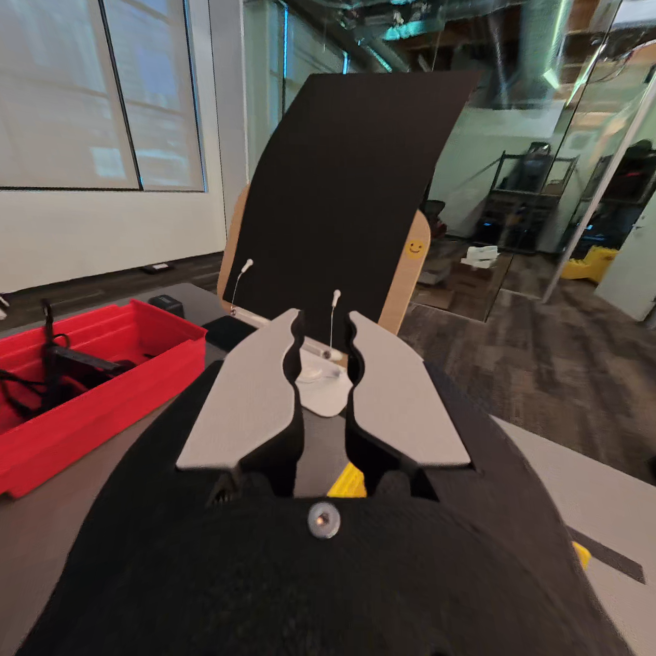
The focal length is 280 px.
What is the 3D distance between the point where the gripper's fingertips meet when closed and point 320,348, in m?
0.25

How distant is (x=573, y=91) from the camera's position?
4.26 metres

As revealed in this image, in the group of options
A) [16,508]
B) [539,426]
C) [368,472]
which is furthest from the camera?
[539,426]

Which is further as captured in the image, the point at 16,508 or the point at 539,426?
the point at 539,426

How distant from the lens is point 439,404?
7.9 centimetres

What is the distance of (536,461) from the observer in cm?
44.0

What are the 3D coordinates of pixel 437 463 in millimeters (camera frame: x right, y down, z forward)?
(25, 31, 64)

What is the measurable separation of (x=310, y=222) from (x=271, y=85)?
14.342ft

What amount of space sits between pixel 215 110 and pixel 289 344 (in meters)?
3.88

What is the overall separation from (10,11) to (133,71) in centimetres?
72.8

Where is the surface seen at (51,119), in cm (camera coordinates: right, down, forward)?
(-206.6, -156.0, 205.5)

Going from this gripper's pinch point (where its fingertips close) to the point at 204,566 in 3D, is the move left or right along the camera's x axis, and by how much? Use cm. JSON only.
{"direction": "left", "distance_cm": 1.8}

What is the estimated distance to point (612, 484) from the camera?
1.364 feet

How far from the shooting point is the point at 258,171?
46.7 cm

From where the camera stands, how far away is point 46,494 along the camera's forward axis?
12.85 inches

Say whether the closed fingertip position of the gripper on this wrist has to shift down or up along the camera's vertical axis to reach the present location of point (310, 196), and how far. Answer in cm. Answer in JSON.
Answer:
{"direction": "up", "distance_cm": 19.6}

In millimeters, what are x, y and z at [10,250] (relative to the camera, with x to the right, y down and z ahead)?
(-2357, -572, 2042)

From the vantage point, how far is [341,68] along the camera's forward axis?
4511 millimetres

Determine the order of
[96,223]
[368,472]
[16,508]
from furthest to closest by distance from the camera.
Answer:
1. [96,223]
2. [16,508]
3. [368,472]

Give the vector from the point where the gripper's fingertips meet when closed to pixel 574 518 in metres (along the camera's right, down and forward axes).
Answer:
(0.331, 0.261, 0.222)

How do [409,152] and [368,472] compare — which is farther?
[409,152]

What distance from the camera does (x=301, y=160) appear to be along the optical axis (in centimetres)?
44.1

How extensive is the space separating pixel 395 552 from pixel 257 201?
50.5cm

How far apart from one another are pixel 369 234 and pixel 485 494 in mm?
362

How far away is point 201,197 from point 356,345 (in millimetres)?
3705

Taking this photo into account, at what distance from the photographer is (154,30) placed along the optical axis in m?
2.40

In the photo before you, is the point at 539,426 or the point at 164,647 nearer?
the point at 164,647
